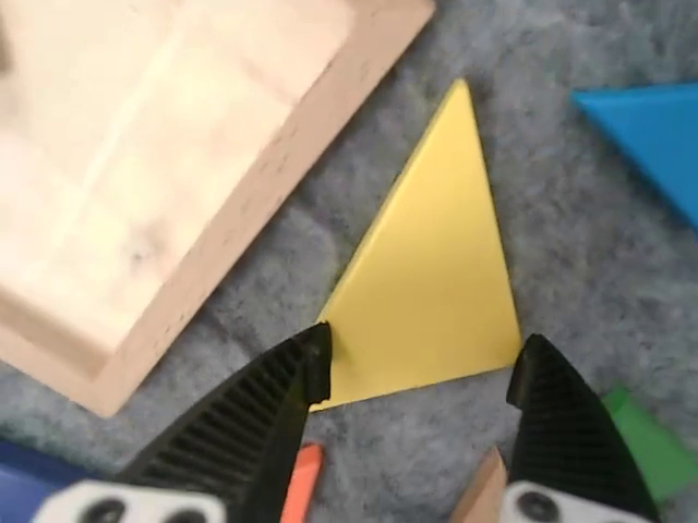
Q1. the depth at pixel (99,68)? Answer in a sentence.
A1. The distance between the lens and pixel (99,68) is 238 millimetres.

Q2. How far off is pixel (298,75) from whoever took this picture? Answer in a sentence.
A2. From where the picture was taken, pixel (298,75) is about 231 millimetres away.

Q3. Give me the direct distance from pixel (382,178) to pixel (298,75). Answer in a sentence.
A3. The Euclidean distance from pixel (382,178) to pixel (298,75) measures 64 millimetres.

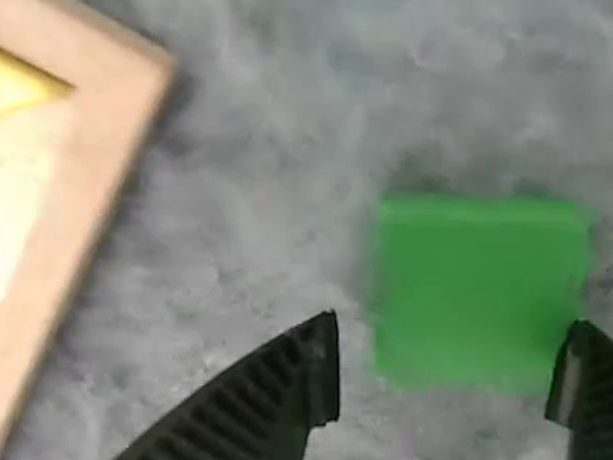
Q4. the depth at pixel (13,53)? Answer in a sentence.
A4. The distance between the lens and pixel (13,53) is 116 millimetres.

Q5. How far off is pixel (440,372) from whoever took this picture? Answer in a sentence.
A5. From where the picture was taken, pixel (440,372) is about 128 millimetres away.

Q6. Give me the direct distance from pixel (510,440) to pixel (89,126). Answer in a sentence.
A6. The Euclidean distance from pixel (510,440) to pixel (89,126) measures 101 millimetres.

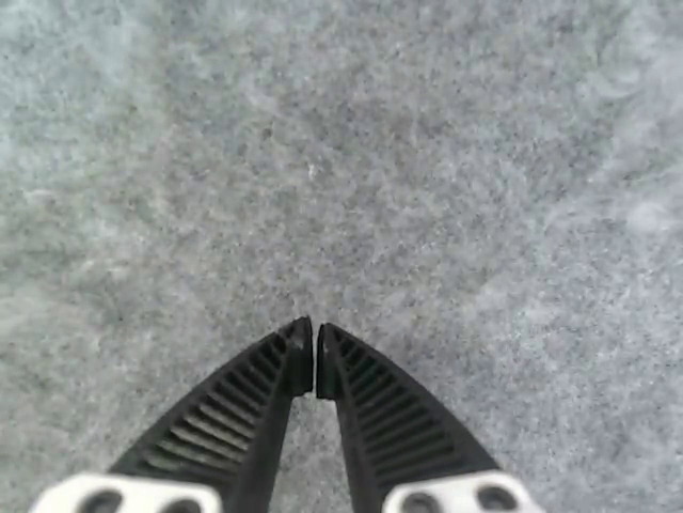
Q7. the depth at pixel (17,342)? Answer in a sentence.
A7. The distance between the lens and pixel (17,342) is 294 millimetres.

Q8. How far off is pixel (131,170) from whoever took this picture? Answer in a sentence.
A8. From where the picture was taken, pixel (131,170) is about 299 millimetres away.

Q9. Give me the direct distance from pixel (131,170) to pixel (17,342). Answer in a sentence.
A9. The Euclidean distance from pixel (131,170) to pixel (17,342) measures 124 millimetres.

